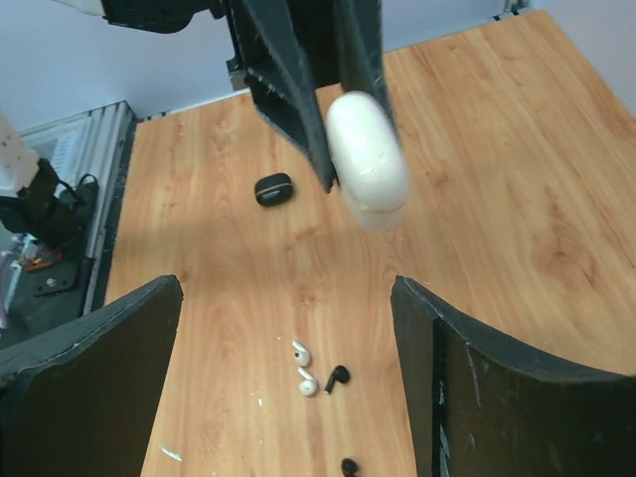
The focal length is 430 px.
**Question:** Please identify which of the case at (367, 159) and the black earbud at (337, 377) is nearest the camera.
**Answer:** The case.

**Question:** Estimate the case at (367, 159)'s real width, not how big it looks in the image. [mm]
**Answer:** 25 millimeters.

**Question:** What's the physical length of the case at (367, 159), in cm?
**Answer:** 5.5 centimeters.

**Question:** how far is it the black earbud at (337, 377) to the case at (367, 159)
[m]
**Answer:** 0.327 meters.

